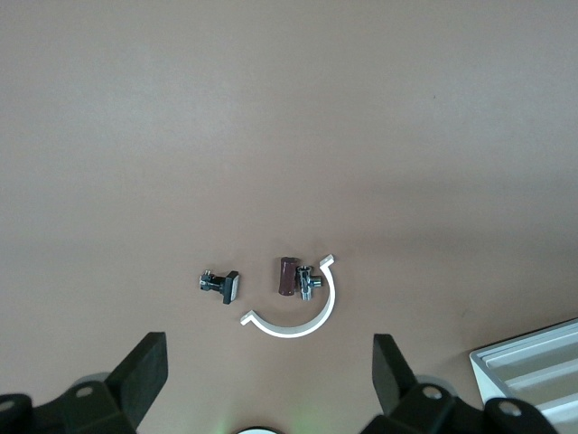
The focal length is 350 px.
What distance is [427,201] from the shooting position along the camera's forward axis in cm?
58.7

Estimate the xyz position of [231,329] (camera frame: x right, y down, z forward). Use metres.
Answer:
(-0.110, 0.198, 0.637)

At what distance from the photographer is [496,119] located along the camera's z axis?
558 mm

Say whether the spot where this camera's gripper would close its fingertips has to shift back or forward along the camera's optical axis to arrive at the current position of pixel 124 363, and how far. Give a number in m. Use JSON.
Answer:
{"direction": "back", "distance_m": 0.042}

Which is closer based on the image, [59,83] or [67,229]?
[59,83]

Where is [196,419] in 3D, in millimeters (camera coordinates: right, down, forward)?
(-187, 389, 680)

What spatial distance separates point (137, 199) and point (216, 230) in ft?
0.459

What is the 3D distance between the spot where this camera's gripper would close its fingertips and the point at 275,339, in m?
0.503

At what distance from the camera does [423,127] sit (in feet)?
1.838

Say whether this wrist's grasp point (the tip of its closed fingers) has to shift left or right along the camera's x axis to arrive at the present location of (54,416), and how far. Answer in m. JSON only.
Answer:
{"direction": "left", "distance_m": 0.058}

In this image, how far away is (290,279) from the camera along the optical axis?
0.590m

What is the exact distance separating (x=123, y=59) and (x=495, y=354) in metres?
0.802

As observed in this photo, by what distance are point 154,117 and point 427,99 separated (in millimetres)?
434

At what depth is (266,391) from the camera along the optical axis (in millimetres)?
666

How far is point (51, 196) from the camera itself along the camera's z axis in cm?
58.2

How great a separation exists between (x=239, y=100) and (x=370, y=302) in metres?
0.410

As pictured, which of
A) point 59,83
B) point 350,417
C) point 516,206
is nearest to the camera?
point 59,83

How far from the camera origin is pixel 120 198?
583mm

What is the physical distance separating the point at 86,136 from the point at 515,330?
2.699 feet

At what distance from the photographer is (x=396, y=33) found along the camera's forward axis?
529mm

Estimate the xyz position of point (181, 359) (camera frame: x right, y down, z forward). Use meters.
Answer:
(-0.207, 0.258, 0.650)

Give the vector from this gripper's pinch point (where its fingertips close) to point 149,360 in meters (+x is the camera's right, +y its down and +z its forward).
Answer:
(-0.044, -0.009, -0.032)

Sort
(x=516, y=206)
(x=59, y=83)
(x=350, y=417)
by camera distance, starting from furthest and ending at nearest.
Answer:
1. (x=350, y=417)
2. (x=516, y=206)
3. (x=59, y=83)

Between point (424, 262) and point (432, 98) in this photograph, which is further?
point (424, 262)

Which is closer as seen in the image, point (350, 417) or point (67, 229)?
point (67, 229)

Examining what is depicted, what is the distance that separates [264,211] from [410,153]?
0.847 ft

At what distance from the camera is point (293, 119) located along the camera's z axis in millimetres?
557
